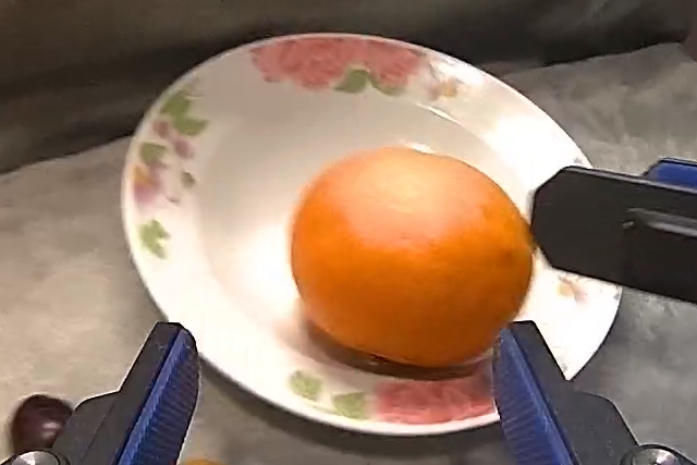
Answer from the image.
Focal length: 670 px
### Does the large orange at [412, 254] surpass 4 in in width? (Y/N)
N

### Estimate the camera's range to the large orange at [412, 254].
6.4 in

